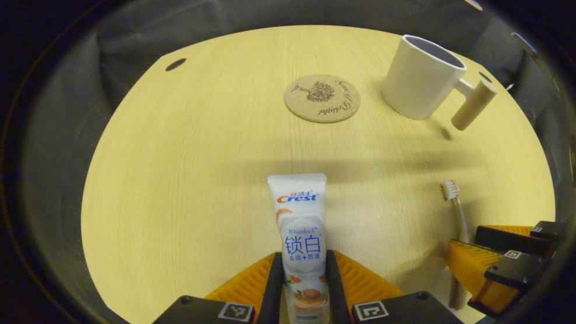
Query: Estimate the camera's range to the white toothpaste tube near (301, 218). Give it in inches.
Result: Roughly 4.5 inches.
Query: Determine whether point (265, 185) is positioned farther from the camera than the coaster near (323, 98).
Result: No
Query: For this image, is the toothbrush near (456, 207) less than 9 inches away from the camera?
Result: Yes
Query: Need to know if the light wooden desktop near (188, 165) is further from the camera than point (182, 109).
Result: No
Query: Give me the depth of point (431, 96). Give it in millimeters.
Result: It's about 141 millimeters away.
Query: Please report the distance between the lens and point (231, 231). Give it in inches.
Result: Estimated at 5.5 inches.
